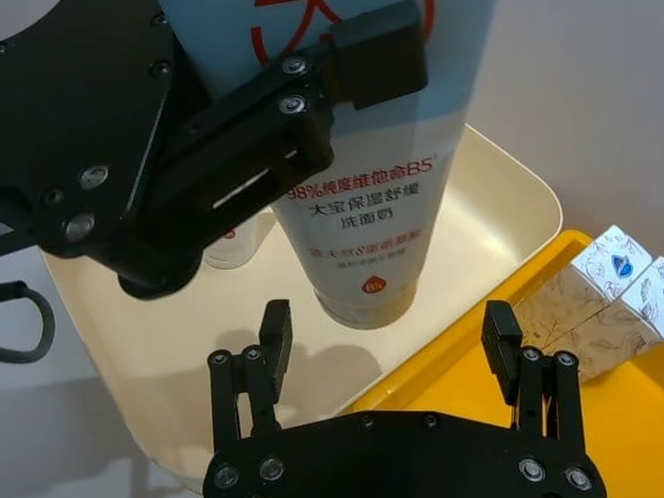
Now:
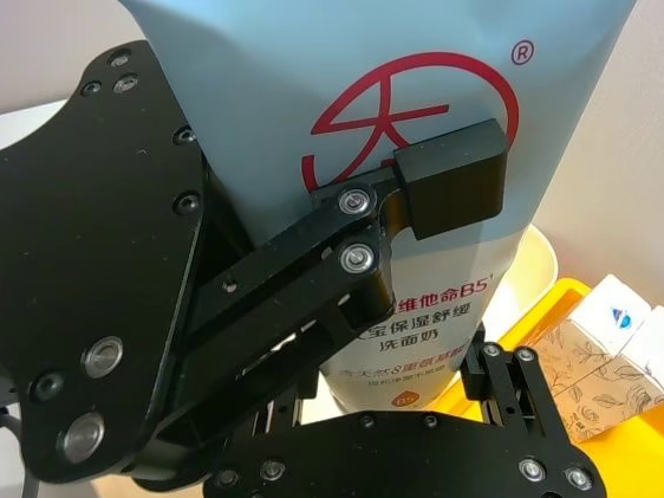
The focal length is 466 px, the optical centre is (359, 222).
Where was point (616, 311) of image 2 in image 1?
[617, 259]
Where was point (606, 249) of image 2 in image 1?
[612, 200]
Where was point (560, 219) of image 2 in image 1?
[567, 171]
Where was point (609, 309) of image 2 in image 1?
[610, 257]
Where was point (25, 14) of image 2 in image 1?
out of view
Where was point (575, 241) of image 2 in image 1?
[582, 194]
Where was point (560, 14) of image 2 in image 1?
out of view
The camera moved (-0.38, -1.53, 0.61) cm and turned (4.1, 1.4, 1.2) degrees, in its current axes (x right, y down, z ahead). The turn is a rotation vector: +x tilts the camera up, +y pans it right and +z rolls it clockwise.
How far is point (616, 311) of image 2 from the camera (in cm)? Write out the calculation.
In image 1: (617, 259)
Lens distortion: small
Without the rotation = (617, 259) rotated by (-4.1, -1.4, -1.2) degrees = (605, 287)
Parallax in y = 287 - 311 = -24 px
Pixels from centre = 287 - 222 = 65 px
Depth = (focal length * move down - pixels from centre * move ahead) / parallax = (466 * (-1.53) - 65 * 0.61) / (-24) = (-712.98 - 39.65) / (-24) = -752.63 / (-24) = 31.4 cm
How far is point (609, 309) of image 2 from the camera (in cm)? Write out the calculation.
In image 1: (610, 257)
Lens distortion: small
Without the rotation = (610, 257) rotated by (-4.1, -1.4, -1.2) degrees = (598, 285)
Parallax in y = 285 - 309 = -24 px
Pixels from centre = 285 - 222 = 63 px
Depth = (focal length * move down - pixels from centre * move ahead) / parallax = (466 * (-1.53) - 63 * 0.61) / (-24) = (-712.98 - 38.43) / (-24) = -751.41 / (-24) = 31.3 cm
